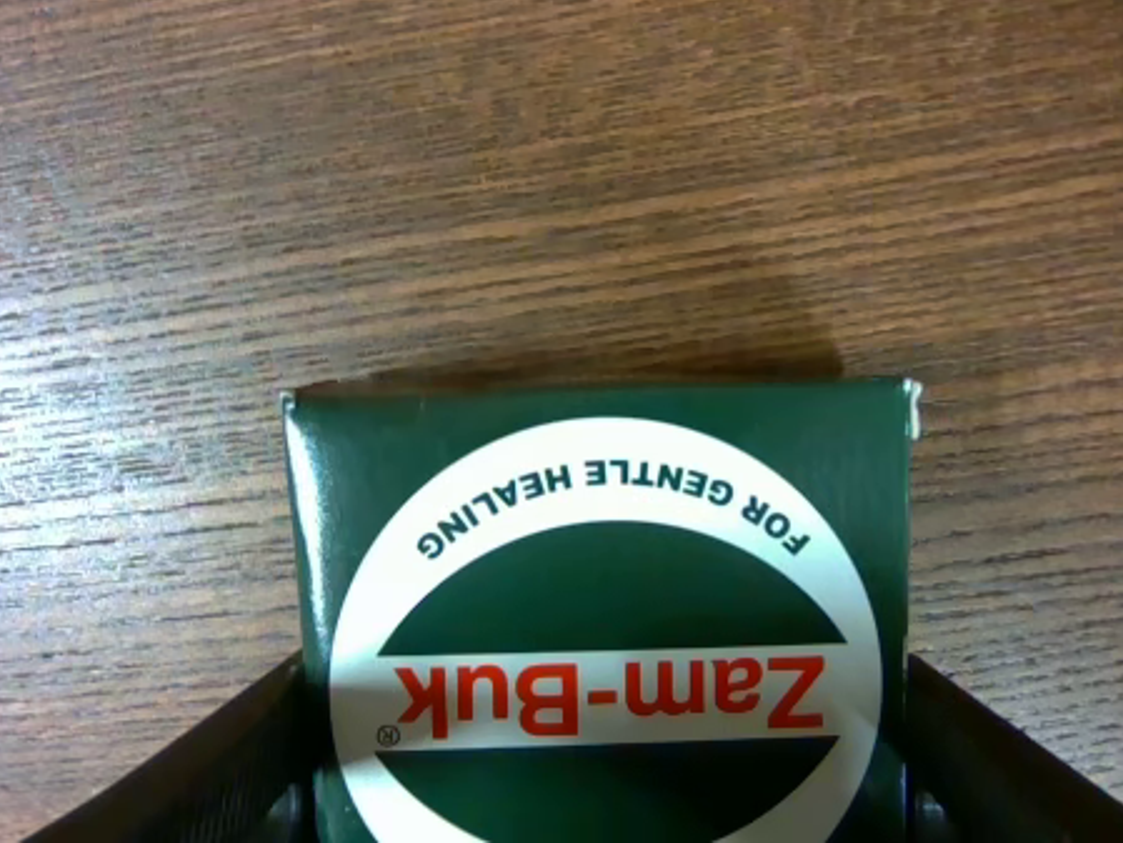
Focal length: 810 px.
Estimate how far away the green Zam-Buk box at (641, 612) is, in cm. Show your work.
Real size ≈ 6.1 cm
Endpoints: (303, 616), (905, 610)
Apparent size = √((905 − 303)² + (616 − 610)²) = 602 px
Depth = focal length × real size ÷ apparent size = 810 × 6.1 ÷ 602 = 8.2 cm
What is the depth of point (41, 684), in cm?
11.0
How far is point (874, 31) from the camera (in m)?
0.103
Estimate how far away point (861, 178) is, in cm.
10.4
